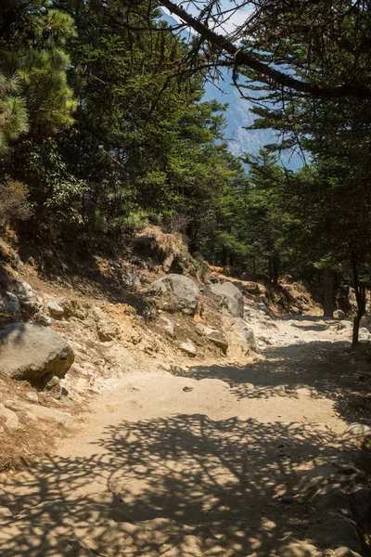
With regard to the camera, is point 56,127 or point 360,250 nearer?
point 56,127

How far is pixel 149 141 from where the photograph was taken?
1234cm

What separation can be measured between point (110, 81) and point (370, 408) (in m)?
11.5

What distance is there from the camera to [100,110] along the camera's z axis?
1155cm

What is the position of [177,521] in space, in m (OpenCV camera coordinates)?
(-0.07, 2.22, 3.36)

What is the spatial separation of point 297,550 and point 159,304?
1042cm

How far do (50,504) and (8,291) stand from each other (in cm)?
583

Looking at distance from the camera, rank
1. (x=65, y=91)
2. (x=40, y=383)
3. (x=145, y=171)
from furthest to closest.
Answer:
(x=145, y=171)
(x=65, y=91)
(x=40, y=383)

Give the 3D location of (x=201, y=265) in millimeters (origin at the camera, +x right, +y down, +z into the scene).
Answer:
(928, -769, 20938)

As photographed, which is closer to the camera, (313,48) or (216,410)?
(313,48)

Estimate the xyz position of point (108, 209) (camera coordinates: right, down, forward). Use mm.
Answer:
(-2686, -2397, 12703)

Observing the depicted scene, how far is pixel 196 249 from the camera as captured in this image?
24.3m

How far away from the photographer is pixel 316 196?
571cm

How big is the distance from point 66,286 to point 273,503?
28.2ft

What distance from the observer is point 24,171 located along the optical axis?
33.8ft

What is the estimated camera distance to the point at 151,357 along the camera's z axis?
32.9 ft

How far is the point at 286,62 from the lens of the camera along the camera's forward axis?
3.41m

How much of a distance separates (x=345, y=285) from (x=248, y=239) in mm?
9857

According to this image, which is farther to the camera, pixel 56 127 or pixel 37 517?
pixel 56 127

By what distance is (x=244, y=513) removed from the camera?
351 cm

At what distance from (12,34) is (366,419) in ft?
30.4

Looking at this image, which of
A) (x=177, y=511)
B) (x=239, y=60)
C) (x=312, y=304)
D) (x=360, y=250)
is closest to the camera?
(x=239, y=60)

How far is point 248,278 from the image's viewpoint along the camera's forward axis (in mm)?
31547
